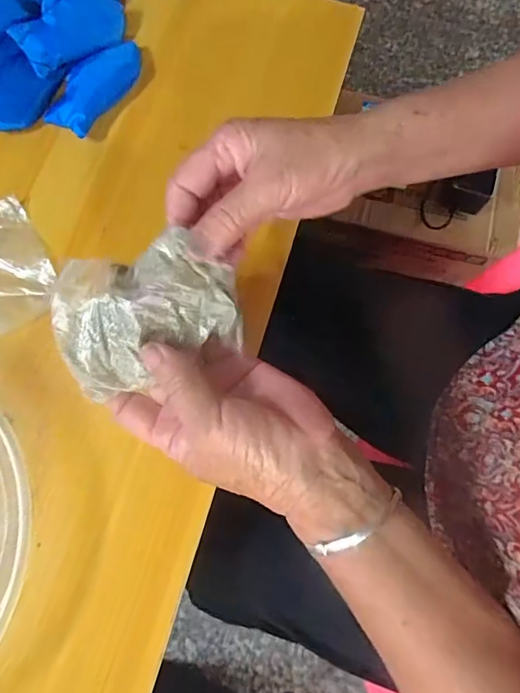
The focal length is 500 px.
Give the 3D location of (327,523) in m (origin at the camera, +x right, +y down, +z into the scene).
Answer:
(0.034, 0.088, 0.268)

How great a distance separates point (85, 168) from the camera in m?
0.390

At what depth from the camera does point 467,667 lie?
0.875 feet

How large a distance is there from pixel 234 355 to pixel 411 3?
3.726 feet

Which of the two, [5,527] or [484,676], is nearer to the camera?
[484,676]

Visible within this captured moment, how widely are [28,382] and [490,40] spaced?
118.1 centimetres

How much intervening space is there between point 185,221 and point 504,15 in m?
1.170

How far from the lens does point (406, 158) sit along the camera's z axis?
28.6cm

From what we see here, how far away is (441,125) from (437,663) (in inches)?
11.02

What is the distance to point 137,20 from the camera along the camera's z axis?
415 mm

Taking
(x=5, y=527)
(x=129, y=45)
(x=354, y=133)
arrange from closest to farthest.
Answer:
(x=354, y=133) < (x=5, y=527) < (x=129, y=45)

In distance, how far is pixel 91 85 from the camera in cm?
38.3

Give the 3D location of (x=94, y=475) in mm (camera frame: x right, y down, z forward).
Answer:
(-113, 86, 346)

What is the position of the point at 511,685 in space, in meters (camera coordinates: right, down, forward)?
(0.121, 0.161, 0.269)

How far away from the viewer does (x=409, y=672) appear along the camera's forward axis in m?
0.272

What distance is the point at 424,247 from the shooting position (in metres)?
0.679

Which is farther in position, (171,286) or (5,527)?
(5,527)

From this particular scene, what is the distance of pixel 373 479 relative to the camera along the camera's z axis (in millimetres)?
284

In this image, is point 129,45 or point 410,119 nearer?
point 410,119

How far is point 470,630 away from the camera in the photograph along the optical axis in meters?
0.273

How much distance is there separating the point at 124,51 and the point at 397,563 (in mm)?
427

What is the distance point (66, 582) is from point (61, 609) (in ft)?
0.048

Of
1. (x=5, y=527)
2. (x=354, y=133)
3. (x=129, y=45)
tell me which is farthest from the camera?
(x=129, y=45)
